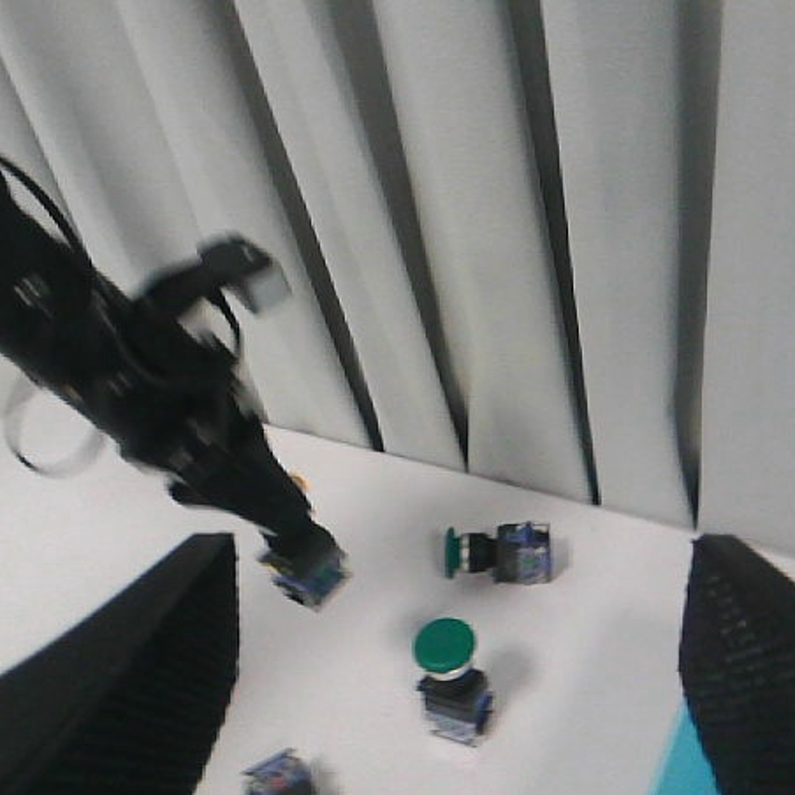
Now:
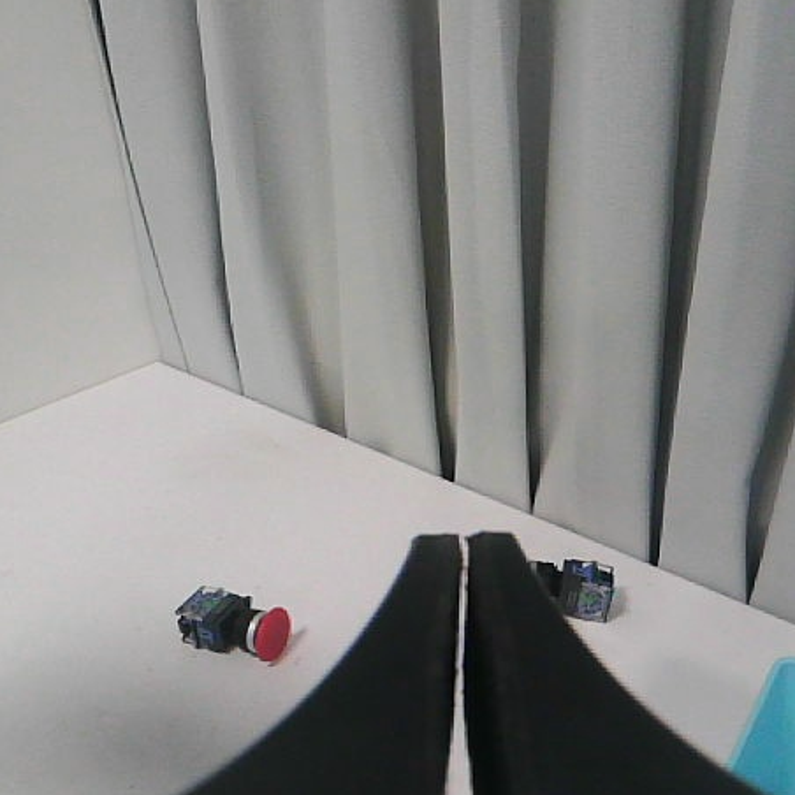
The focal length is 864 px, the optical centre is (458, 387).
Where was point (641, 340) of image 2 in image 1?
[529, 281]
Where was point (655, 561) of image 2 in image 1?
[598, 502]
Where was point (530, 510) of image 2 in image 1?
[466, 470]
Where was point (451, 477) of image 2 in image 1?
[381, 448]
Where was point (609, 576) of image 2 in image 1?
[545, 535]
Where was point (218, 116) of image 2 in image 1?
[41, 112]
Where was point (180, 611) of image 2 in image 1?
hidden
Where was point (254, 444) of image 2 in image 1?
hidden
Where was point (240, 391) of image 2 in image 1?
hidden
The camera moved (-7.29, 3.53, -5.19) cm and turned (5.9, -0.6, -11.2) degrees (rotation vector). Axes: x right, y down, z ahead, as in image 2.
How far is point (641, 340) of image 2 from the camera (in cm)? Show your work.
Match in image 1: (529, 281)
Lens distortion: small
With the camera's turn undone = (529, 281) rotated by (-5.9, 0.6, 11.2) degrees = (548, 386)
Shift in x = 548 - 641 = -93 px
Pixels from centre = 548 - 458 = 90 px
Depth = (focal length × move right - pixels from centre × move ahead) / shift = (864 × (-7.29) - 90 × (-5.19)) / (-93) = (-6298.56 - (-467.1)) / (-93) = -5831.46 / (-93) = 62.7 cm
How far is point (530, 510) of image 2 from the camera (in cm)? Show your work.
Match in image 1: (466, 470)
Lens distortion: small
With the camera's turn undone = (466, 470) rotated by (-5.9, 0.6, 11.2) degrees = (450, 561)
Shift in x = 450 - 530 = -80 px
Pixels from centre = 450 - 458 = -8 px
Depth = (focal length × move right - pixels from centre × move ahead) / shift = (864 × (-7.29) - (-8) × (-5.19)) / (-80) = (-6298.56 - 41.52) / (-80) = -6340.08 / (-80) = 79.3 cm
